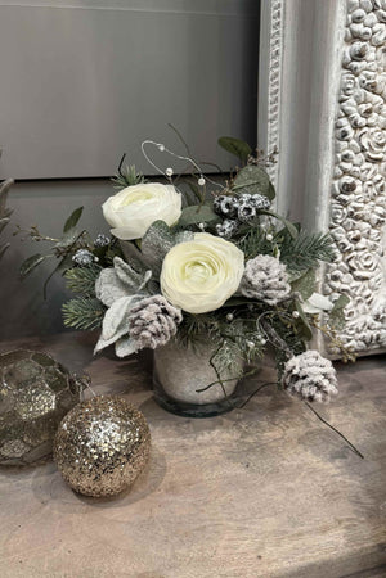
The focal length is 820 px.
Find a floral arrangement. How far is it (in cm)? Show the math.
Position in the image: (203, 271)
Opposite edges: (31, 227), (342, 320)
Apparent size = √((342 − 31)² + (320 − 227)²) = 325 px
Real size ≈ 28.7 cm
Depth = focal length × real size / apparent size = 820 × 28.7 / 325 = 72.4 cm
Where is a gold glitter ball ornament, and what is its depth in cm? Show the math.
Position in the image: (102, 446)
Opposite edges: (77, 491), (125, 401)
Apparent size = √((125 − 77)² + (491 − 401)²) = 102 px
Real size ≈ 8.1 cm
Depth = focal length × real size / apparent size = 820 × 8.1 / 102 = 65.1 cm
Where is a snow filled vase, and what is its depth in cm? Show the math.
Position in the image: (193, 380)
Opposite edges: (155, 364), (236, 398)
Apparent size = √((236 − 155)² + (398 − 364)²) = 88 px
Real size ≈ 8.2 cm
Depth = focal length × real size / apparent size = 820 × 8.2 / 88 = 76.4 cm
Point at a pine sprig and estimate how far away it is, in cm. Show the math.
Position in the image: (305, 251)
Opposite edges: (281, 253), (332, 247)
Apparent size = √((332 − 281)² + (253 − 247)²) = 51 px
Real size ≈ 4.8 cm
Depth = focal length × real size / apparent size = 820 × 4.8 / 51 = 77.2 cm
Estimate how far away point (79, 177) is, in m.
0.907
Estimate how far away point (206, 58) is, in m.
0.901
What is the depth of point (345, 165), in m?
0.779
